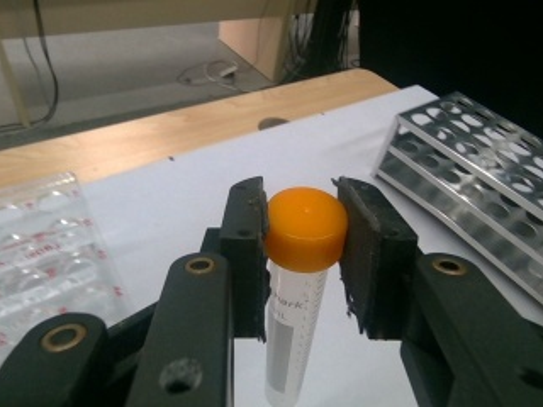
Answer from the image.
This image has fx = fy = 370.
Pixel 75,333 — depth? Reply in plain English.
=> The range from the camera to pixel 75,333 is 6.1 cm.
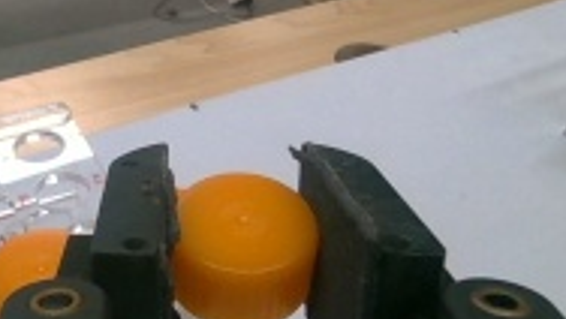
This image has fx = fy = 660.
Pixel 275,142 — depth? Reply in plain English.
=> The range from the camera to pixel 275,142 is 34.1 cm.
